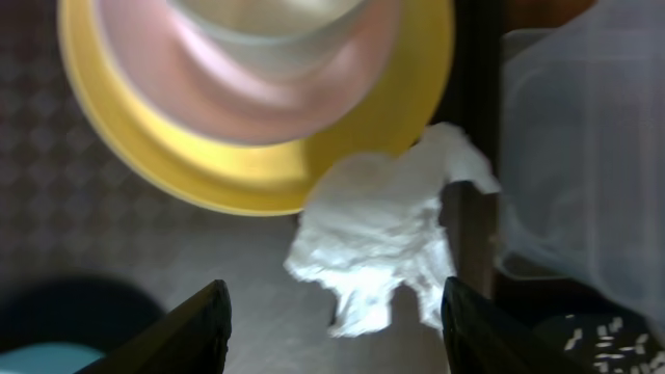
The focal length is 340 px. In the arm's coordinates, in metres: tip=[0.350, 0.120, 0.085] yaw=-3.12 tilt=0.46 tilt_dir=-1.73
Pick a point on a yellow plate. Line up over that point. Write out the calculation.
Yellow plate: at (236, 180)
Going straight down, the gripper lands at: (317, 261)
Gap right in the image ≈ -0.043 m
Gap up in the image ≈ 0.039 m
Image right, in the arm's axes = (cos(yaw), sin(yaw)) = (cos(-3.12), sin(-3.12)) = (-1.000, -0.022)
Image up, in the arm's axes = (-sin(yaw), cos(yaw)) = (0.022, -1.000)
Move = gap right × image right + gap up × image up = -0.043 × (-1.000, -0.022) + 0.039 × (0.022, -1.000) = (0.044, -0.038) m
New position = tip + move = (0.350, 0.120) + (0.044, -0.038) = (0.394, 0.082) m
Length of the move = √(0.044² + (-0.038)²) = 0.058 m
Lined up already (within 0.02 m)? 0.058 ≥ 0.02, so no
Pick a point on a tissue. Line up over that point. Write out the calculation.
Tissue: at (370, 243)
Going straight down, the gripper lands at: (317, 261)
Gap right in the image ≈ 0.024 m
Gap up in the image ≈ 0.008 m
Image right, in the arm's axes = (cos(yaw), sin(yaw)) = (cos(-3.12), sin(-3.12)) = (-1.000, -0.022)
Image up, in the arm's axes = (-sin(yaw), cos(yaw)) = (0.022, -1.000)
Move = gap right × image right + gap up × image up = 0.024 × (-1.000, -0.022) + 0.008 × (0.022, -1.000) = (-0.024, -0.009) m
New position = tip + move = (0.350, 0.120) + (-0.024, -0.009) = (0.326, 0.111) m
Length of the move = √((-0.024)² + (-0.009)²) = 0.026 m
Lined up already (within 0.02 m)? 0.026 ≥ 0.02, so no
